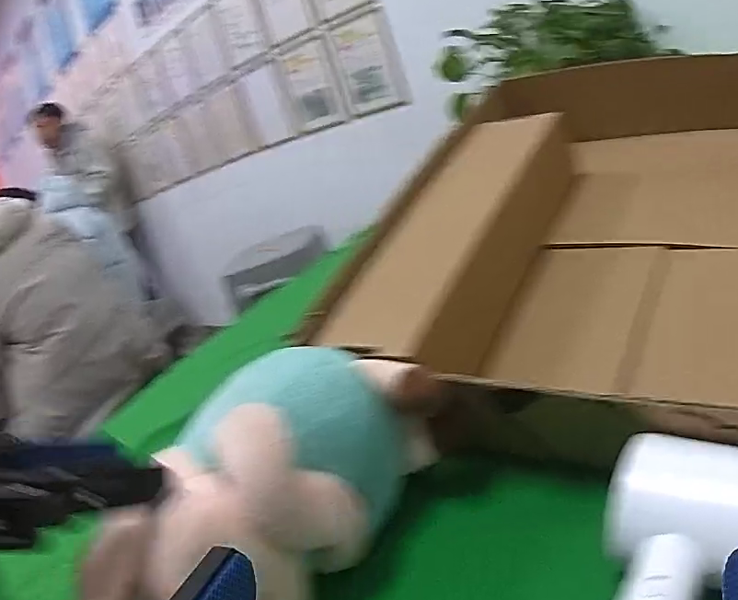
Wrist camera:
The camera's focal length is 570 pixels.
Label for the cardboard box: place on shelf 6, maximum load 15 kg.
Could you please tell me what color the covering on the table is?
Bright green

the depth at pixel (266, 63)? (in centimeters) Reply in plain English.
Depth: 207.2 centimetres.

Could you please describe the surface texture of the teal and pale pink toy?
The toy has a soft, plush-looking surface.

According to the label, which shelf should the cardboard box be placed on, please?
The cardboard box should be placed on shelf 6.

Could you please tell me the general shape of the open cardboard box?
The open cardboard box is roughly rectangular.

